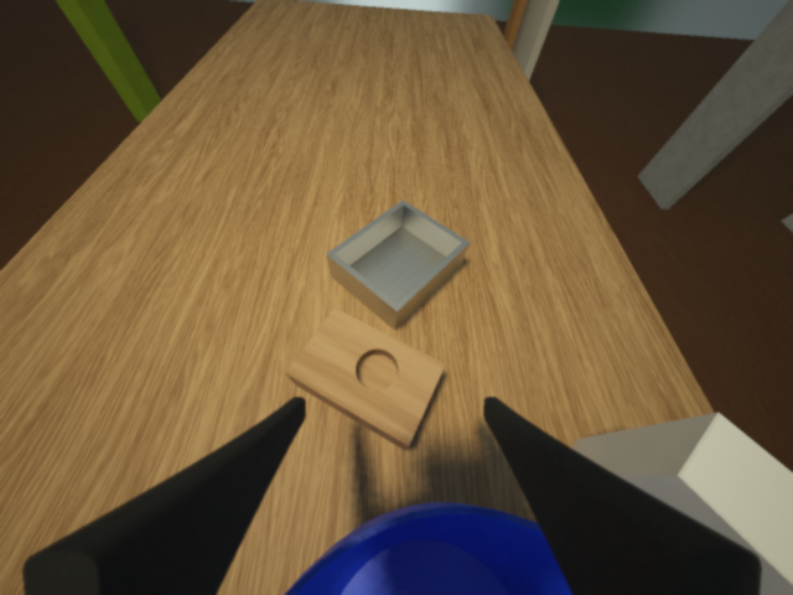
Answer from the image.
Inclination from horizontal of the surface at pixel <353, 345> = 0 deg
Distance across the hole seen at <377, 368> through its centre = 3 cm
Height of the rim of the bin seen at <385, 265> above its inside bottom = 3 cm
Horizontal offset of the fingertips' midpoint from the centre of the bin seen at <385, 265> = 16 cm
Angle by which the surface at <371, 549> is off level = 64 deg
